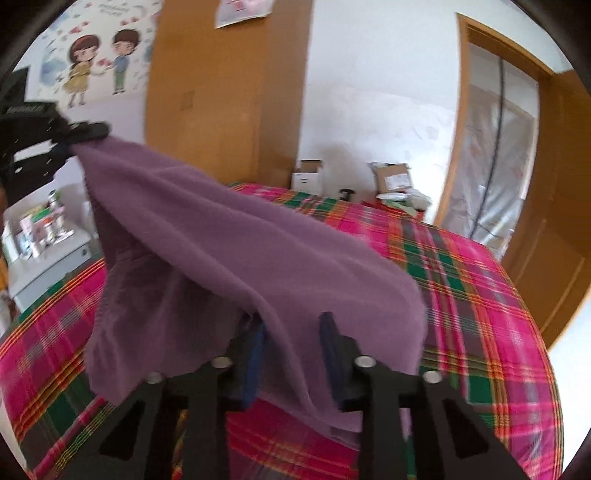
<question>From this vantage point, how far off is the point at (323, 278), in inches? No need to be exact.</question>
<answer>The depth is 6 inches.</answer>
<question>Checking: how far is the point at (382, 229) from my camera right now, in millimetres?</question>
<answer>443 millimetres from the camera.</answer>
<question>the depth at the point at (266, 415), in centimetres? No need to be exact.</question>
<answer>Depth: 14 centimetres.</answer>
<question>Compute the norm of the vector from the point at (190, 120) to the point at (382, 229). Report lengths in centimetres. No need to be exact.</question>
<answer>Just about 105 centimetres.</answer>
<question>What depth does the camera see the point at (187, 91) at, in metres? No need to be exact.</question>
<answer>The depth is 0.81 metres.</answer>
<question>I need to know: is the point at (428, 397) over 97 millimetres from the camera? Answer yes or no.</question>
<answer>No.</answer>
